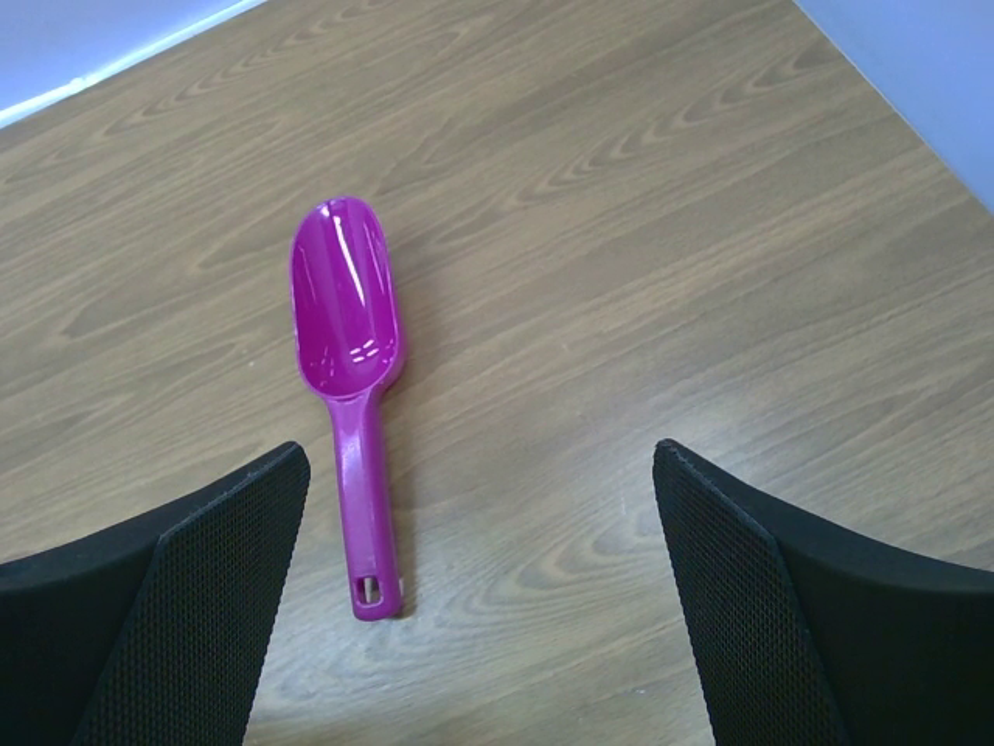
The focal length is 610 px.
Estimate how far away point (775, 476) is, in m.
0.303
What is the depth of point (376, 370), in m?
0.342
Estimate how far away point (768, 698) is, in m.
0.089
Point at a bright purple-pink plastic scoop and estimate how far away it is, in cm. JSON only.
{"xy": [350, 334], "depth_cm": 35.1}
